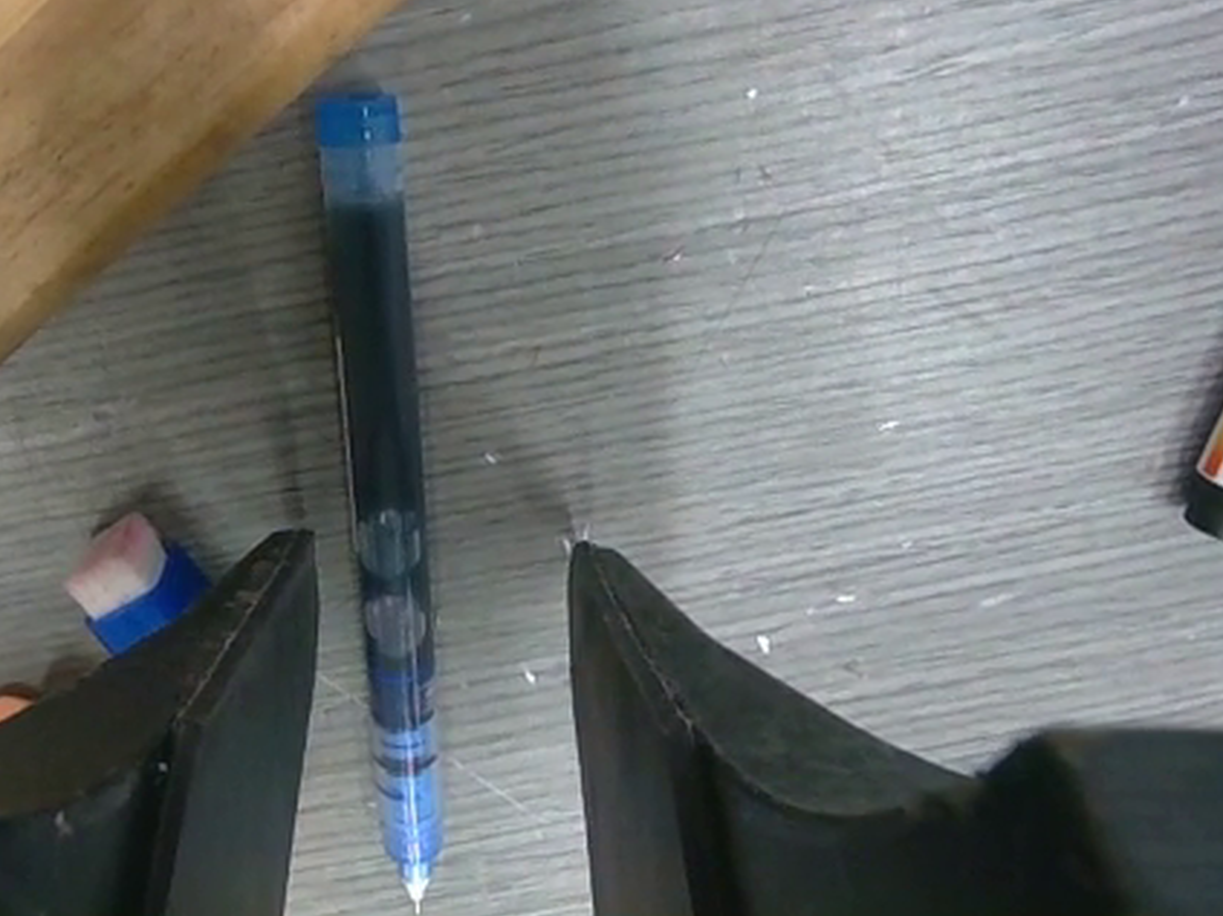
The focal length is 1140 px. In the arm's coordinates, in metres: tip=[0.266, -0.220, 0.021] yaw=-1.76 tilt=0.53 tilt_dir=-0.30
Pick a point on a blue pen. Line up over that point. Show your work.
Blue pen: pixel (359, 125)
Where the gripper would land: (436, 555)
Gap right in the image: about -0.009 m
Gap up in the image: about 0.056 m
Image right, in the arm's axes = (cos(yaw), sin(yaw)) = (cos(-1.76), sin(-1.76)) = (-0.188, -0.982)
Image up, in the arm's axes = (-sin(yaw), cos(yaw)) = (0.982, -0.188)
Move = gap right * image right + gap up * image up = -0.009 * (-0.188, -0.982) + 0.056 * (0.982, -0.188) = (0.057, -0.002) m
Target = tip + move = (0.266, -0.220) + (0.057, -0.002) = (0.323, -0.222) m
Length of the move = sqrt(0.057^2 + (-0.002)^2) = 0.057 m
Lined up before moving (within 0.02 m)? 0.057 >= 0.02, so no
